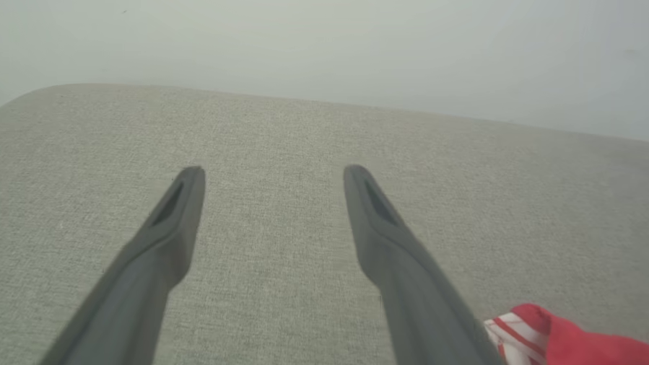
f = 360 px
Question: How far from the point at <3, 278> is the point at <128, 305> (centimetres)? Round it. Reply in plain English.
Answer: 23 cm

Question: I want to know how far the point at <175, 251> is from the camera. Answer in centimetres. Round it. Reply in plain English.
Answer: I'd estimate 8 cm.

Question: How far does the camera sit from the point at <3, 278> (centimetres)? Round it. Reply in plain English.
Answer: Looks like 21 cm.

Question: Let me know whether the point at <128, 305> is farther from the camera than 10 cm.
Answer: No

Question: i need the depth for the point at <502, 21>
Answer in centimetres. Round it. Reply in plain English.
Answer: About 57 cm from the camera.

